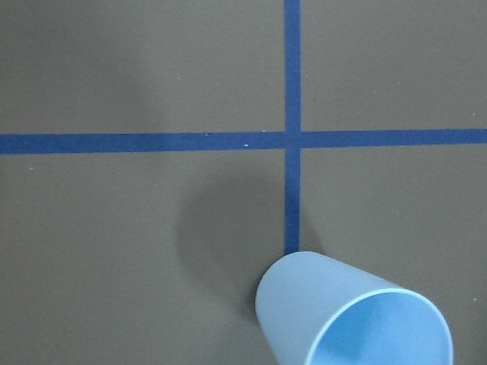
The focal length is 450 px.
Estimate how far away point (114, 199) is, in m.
0.237
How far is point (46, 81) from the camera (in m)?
0.223
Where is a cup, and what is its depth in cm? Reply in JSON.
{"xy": [331, 316], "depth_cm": 19.0}
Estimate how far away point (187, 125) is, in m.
0.245
